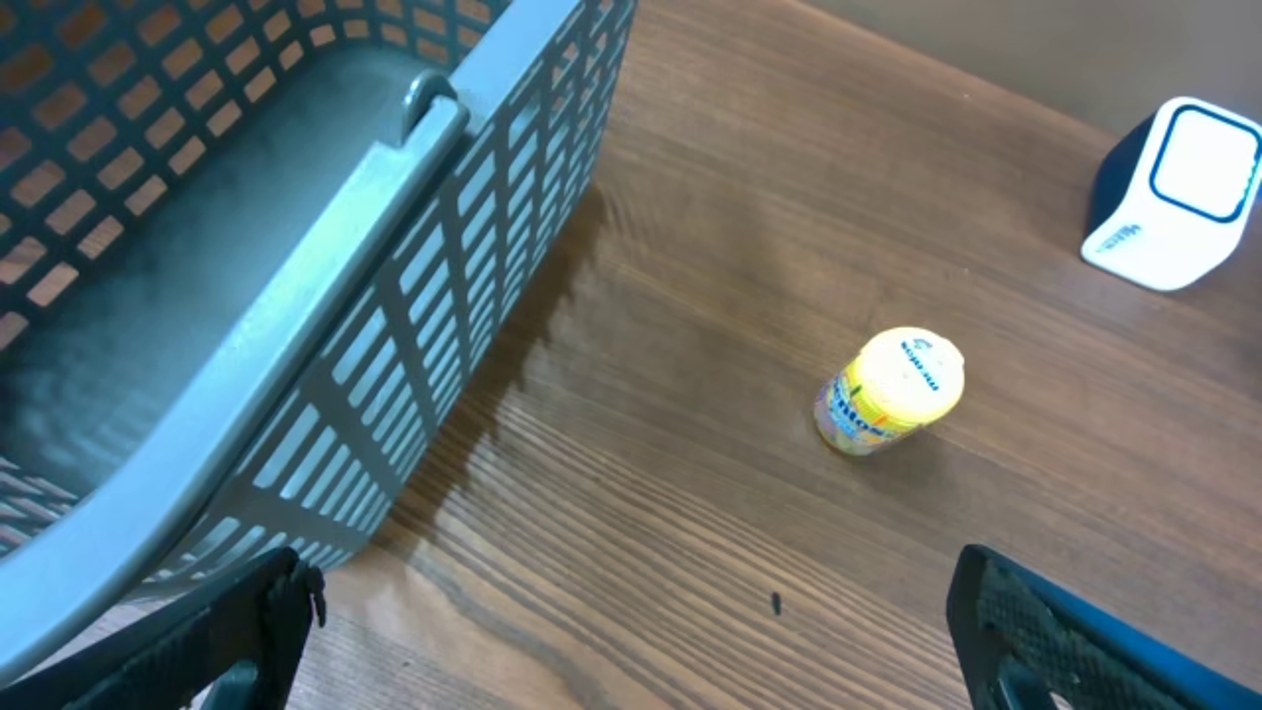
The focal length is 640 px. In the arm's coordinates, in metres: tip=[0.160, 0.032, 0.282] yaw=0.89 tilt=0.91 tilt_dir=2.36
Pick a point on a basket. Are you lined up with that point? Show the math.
Basket: at (296, 166)
Spot straight below the gripper: (562, 639)
Error right in the picture ≈ -0.203 m
Error up in the picture ≈ 0.296 m
Picture right, in the arm's axes = (cos(yaw), sin(yaw)) = (cos(0.89), sin(0.89)) = (0.629, 0.777)
Picture up, in the arm's axes = (-sin(yaw), cos(yaw)) = (-0.777, 0.629)
Move = error right * picture right + error up * picture up = -0.203 * (0.629, 0.777) + 0.296 * (-0.777, 0.629) = (-0.358, 0.028) m
Goal = tip + move = (0.160, 0.032) + (-0.358, 0.028) = (-0.198, 0.060) m
Distance to move = sqrt((-0.358)^2 + 0.028^2) = 0.359 m
Lined up (within 0.02 m)? 0.359 >= 0.02, so no
